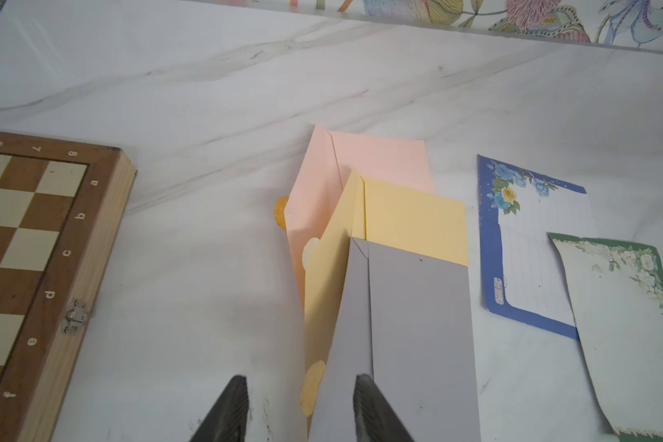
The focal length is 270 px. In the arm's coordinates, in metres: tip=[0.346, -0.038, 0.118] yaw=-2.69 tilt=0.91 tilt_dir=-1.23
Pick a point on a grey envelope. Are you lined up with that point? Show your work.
Grey envelope: pixel (418, 337)
Spot straight below the gripper: (282, 381)
Error right in the picture ≈ 0.107 m
Error up in the picture ≈ 0.028 m
Picture right, in the arm's axes = (cos(yaw), sin(yaw)) = (cos(-2.69), sin(-2.69)) = (-0.900, -0.436)
Picture up, in the arm's axes = (-sin(yaw), cos(yaw)) = (0.436, -0.900)
Move = error right × picture right + error up × picture up = 0.107 × (-0.900, -0.436) + 0.028 × (0.436, -0.900) = (-0.084, -0.072) m
Target = tip + move = (0.346, -0.038) + (-0.084, -0.072) = (0.262, -0.110) m
Length of the move = √((-0.084)² + (-0.072)²) = 0.111 m
Lined up (within 0.02 m)? 0.111 ≥ 0.02, so no
